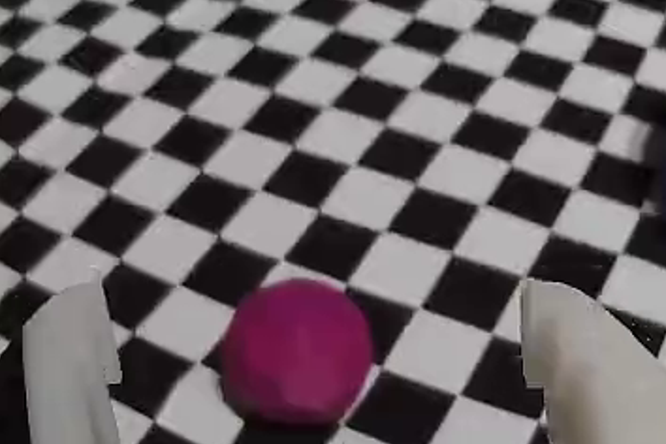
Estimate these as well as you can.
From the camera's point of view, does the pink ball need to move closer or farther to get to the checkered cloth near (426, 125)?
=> Farther.
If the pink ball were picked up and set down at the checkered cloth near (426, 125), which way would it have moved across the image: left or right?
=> Right.
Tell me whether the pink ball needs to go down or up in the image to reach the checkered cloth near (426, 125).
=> Up.
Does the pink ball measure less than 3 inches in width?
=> Yes.
